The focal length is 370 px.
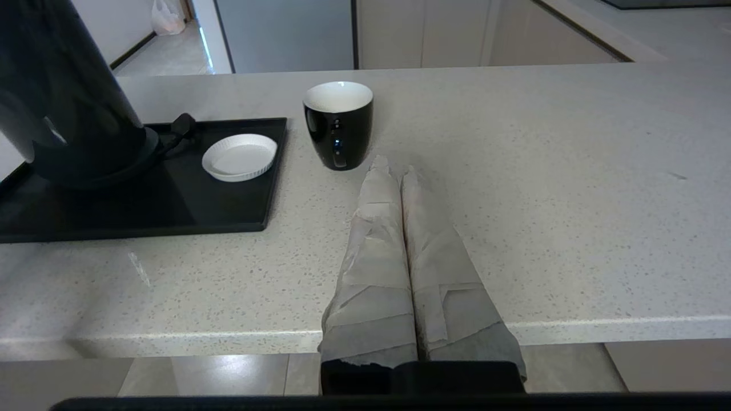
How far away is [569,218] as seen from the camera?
0.43m

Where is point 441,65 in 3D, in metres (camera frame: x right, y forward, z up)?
(0.370, 1.836, 0.714)

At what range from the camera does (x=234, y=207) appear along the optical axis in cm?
44.2

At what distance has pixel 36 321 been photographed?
34.0 cm

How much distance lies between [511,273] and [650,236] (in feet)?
0.59

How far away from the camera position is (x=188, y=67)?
2.93 meters

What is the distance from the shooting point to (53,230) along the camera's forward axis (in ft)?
1.36

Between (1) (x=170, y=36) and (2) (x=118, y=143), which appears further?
(1) (x=170, y=36)

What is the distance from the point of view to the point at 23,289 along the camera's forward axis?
364mm

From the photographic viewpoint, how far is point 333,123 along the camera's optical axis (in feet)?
1.45

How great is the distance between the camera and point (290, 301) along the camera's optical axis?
0.35 m

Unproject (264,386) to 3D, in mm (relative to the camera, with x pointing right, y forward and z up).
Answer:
(-295, 1025, -506)

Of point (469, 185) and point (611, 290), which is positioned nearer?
point (611, 290)

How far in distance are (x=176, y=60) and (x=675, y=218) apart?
3.47m

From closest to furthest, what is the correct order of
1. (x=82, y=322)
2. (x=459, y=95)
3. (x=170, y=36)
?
1. (x=82, y=322)
2. (x=459, y=95)
3. (x=170, y=36)

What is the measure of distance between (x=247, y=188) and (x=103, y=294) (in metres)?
0.19

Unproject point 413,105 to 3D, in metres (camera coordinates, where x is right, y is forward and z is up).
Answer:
(0.077, 0.623, 0.173)

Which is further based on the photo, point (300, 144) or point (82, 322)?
point (300, 144)

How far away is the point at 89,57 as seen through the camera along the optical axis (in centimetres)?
41.5

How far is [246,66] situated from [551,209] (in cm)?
151.6

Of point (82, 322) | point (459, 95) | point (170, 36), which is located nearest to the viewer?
point (82, 322)

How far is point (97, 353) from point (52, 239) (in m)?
0.16

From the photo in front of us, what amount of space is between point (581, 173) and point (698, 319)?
0.22 meters
